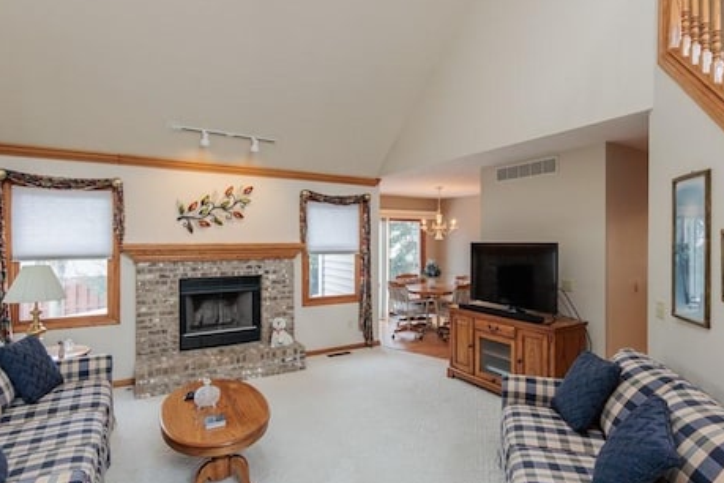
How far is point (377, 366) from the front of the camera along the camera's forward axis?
206 inches

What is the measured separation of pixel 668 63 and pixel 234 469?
3.80 metres

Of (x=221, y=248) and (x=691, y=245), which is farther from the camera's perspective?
(x=221, y=248)

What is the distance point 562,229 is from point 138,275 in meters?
4.67

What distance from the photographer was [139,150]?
186 inches

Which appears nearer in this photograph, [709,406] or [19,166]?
[709,406]

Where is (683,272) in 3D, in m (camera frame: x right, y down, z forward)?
(1.99, 0.19, 2.54)

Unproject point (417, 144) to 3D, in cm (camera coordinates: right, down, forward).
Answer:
(70, -122, 530)

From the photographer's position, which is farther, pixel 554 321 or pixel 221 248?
pixel 221 248

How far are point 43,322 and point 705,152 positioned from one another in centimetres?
572

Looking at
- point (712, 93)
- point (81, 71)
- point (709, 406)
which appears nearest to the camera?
point (709, 406)

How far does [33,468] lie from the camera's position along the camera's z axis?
2097 millimetres

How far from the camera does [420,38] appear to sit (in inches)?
173

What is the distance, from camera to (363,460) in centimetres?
298

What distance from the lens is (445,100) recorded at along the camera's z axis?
474 cm

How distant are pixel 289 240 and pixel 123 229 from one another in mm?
1924

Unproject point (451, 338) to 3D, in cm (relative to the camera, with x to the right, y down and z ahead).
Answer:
(105, 113, 484)

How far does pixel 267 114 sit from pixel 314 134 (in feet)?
2.20

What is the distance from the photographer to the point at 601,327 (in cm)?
401

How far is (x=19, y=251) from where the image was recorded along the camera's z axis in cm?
431

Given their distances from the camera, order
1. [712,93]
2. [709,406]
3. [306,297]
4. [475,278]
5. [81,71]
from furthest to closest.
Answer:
[306,297] → [475,278] → [81,71] → [712,93] → [709,406]

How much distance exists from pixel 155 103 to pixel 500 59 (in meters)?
3.41

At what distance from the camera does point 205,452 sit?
7.74 ft
